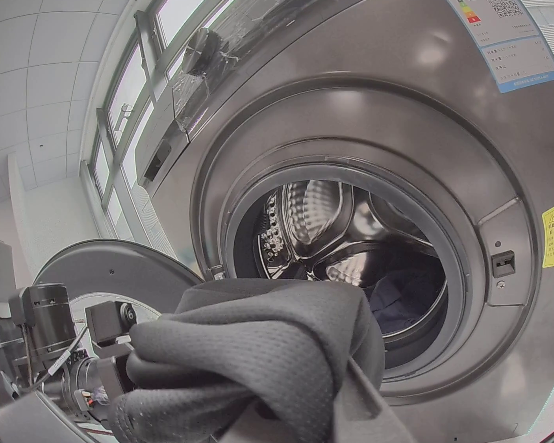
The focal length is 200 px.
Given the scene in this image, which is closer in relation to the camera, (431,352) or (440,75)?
(440,75)

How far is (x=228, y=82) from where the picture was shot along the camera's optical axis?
19.8 cm

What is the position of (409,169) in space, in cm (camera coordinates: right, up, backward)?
(10.4, 4.4, -14.0)

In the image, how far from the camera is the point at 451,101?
10.0cm

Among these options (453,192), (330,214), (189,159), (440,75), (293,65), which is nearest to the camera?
(440,75)

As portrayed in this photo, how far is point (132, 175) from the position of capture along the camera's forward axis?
2.15 m

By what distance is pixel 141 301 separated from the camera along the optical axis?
287mm

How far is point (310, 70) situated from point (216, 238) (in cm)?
25.3

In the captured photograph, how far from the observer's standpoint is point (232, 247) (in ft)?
0.95

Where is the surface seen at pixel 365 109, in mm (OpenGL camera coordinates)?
(68, 92, -143)

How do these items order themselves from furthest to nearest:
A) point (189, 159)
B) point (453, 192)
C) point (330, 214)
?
point (330, 214), point (189, 159), point (453, 192)

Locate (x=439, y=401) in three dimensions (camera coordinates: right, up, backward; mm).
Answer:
(219, -260, -166)

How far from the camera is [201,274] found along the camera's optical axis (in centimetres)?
36.3

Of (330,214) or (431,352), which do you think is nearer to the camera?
(431,352)

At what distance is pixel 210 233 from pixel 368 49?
30.1 cm

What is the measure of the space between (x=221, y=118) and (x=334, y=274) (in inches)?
19.18

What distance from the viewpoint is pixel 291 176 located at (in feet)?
0.66

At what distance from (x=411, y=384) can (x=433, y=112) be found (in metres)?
0.33

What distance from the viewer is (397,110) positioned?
128 mm

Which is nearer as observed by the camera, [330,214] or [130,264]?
[130,264]

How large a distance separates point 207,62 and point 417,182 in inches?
9.98

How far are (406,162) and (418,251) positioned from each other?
0.36 m

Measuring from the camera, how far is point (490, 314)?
11.7 centimetres
